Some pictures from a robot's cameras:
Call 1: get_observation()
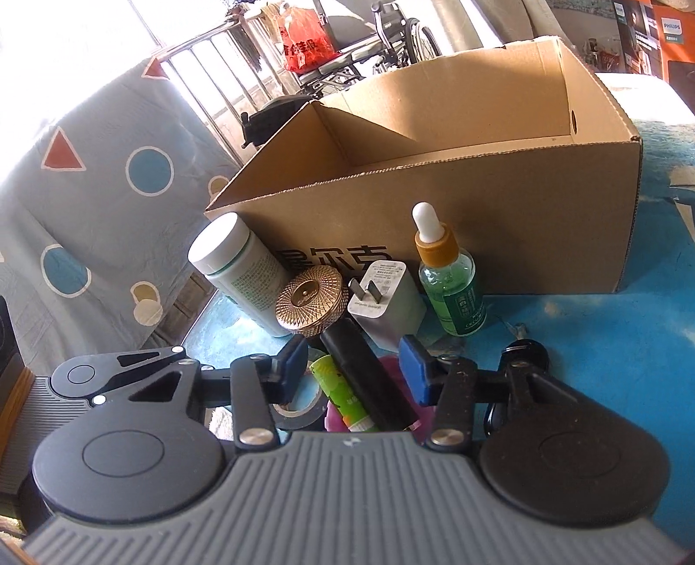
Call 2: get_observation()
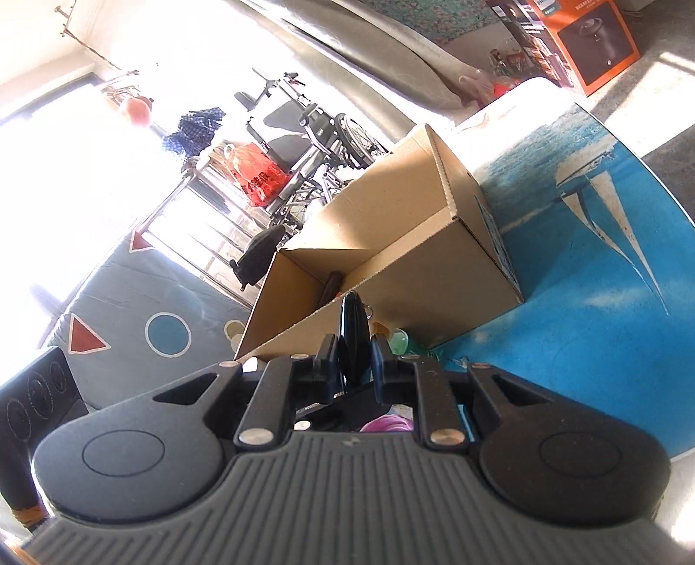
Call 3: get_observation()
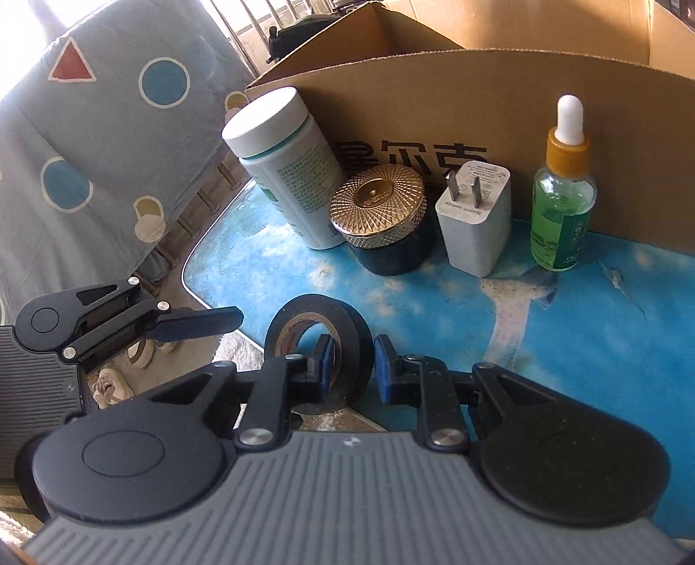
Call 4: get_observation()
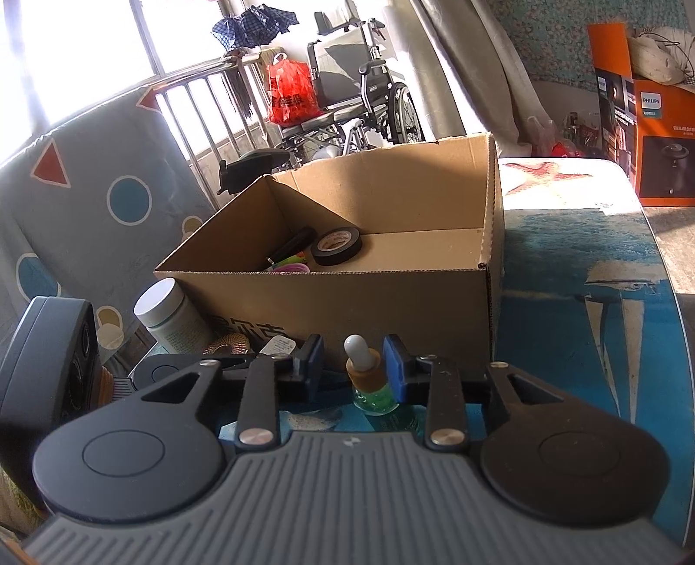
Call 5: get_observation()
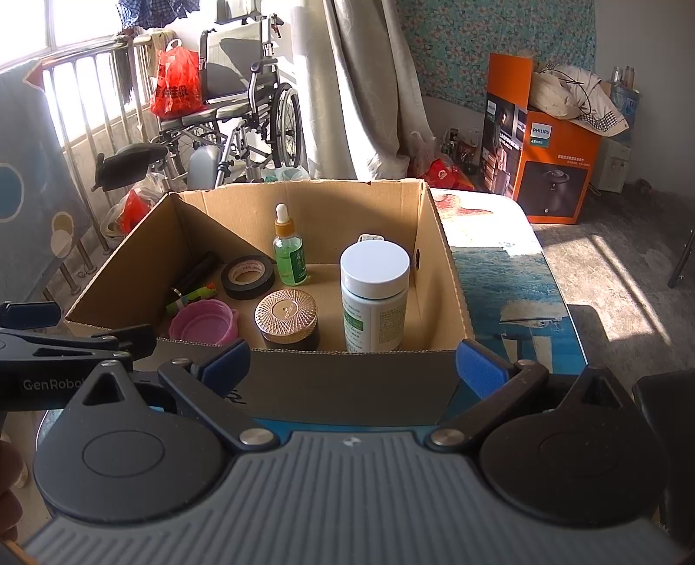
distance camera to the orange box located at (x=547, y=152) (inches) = 44.6
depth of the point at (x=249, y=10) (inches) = 52.1
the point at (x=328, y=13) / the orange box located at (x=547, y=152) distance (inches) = 40.9
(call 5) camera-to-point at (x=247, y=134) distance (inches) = 48.9
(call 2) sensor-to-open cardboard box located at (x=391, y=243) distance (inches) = 19.3
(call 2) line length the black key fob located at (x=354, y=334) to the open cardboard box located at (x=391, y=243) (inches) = 14.7
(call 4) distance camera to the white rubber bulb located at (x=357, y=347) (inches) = 5.3
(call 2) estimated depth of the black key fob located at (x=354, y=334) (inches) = 5.0
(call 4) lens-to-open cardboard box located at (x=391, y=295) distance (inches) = 7.0
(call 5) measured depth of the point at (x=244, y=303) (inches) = 14.2
